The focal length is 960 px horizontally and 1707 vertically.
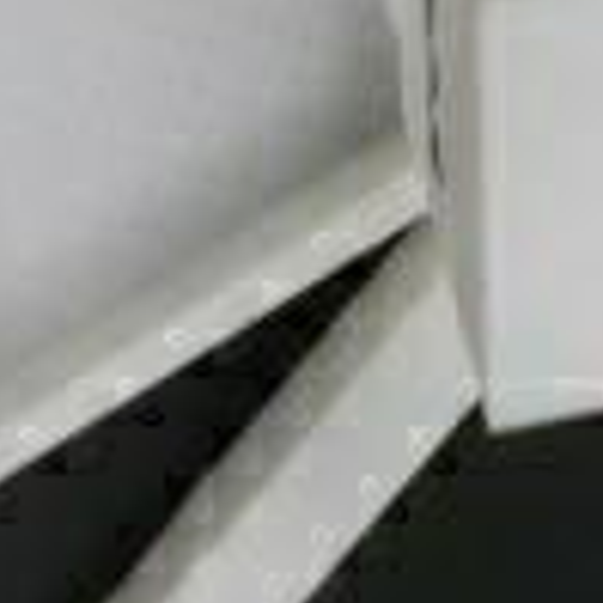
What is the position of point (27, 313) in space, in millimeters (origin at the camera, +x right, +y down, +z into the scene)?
(-70, 2, 252)

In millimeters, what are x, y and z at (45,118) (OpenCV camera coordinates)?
(-62, -25, 243)

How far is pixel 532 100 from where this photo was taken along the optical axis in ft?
0.372

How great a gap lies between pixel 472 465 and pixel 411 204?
59mm

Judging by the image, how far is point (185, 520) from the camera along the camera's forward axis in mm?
248

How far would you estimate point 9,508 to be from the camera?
0.264 m

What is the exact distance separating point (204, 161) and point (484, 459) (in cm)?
8.9

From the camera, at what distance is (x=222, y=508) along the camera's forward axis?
0.785ft

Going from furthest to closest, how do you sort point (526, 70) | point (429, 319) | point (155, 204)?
point (155, 204)
point (429, 319)
point (526, 70)

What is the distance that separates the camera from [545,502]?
267 mm

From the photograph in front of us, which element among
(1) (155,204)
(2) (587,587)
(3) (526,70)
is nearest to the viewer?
(3) (526,70)

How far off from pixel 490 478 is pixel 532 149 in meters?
0.158

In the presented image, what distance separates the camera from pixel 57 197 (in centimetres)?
24.7

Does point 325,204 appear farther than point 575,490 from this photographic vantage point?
No

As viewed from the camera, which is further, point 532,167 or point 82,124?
point 82,124

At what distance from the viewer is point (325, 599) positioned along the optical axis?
27.1cm

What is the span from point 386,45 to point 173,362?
0.069m

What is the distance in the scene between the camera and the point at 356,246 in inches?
8.80

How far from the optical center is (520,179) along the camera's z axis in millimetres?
115

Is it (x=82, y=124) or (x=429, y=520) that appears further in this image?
(x=429, y=520)

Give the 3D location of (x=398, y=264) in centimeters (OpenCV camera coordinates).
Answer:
(2.3, -0.5, 23.0)

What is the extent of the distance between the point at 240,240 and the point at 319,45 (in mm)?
34

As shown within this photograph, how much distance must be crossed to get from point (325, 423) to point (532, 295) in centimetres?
11.8
